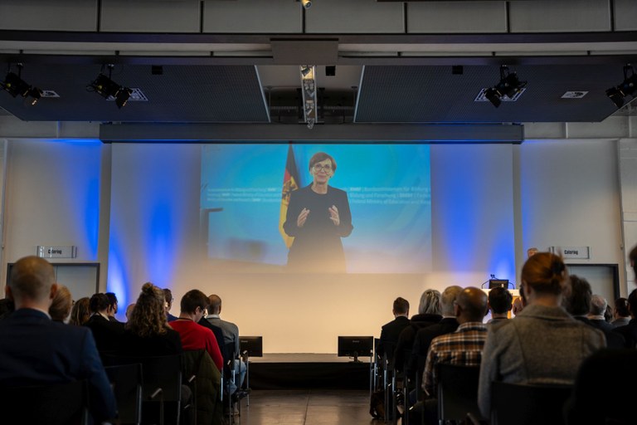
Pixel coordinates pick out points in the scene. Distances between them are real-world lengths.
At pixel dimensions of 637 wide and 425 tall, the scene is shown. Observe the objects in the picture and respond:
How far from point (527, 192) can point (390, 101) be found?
3.42 m

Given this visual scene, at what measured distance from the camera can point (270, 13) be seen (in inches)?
238

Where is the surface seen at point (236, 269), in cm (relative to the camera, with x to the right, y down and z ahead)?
(-136, 94, 1027)

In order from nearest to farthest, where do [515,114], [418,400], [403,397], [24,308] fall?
[24,308]
[418,400]
[403,397]
[515,114]

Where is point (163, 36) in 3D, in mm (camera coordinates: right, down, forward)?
(-1529, -1734, 6109)

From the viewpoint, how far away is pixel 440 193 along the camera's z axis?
1050 centimetres

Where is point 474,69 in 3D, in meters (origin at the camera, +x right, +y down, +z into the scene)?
(1.88, -1.73, 7.48)

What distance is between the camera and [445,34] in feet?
19.8

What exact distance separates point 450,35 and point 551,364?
4324mm

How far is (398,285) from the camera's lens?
1027cm

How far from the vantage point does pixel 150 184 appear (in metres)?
10.5

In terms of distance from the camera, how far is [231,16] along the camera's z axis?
19.9ft

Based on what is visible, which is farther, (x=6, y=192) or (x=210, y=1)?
(x=6, y=192)

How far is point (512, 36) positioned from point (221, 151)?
18.7 ft

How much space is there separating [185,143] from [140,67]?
10.4ft

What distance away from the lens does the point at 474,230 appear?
10.4 meters

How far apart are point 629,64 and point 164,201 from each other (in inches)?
284

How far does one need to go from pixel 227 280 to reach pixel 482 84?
510 cm

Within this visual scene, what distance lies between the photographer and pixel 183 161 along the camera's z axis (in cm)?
1055

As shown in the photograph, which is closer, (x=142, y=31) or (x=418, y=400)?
(x=418, y=400)

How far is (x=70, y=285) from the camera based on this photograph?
1083 centimetres

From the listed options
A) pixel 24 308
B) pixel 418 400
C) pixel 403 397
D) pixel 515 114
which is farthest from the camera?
pixel 515 114

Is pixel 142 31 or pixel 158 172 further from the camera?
pixel 158 172
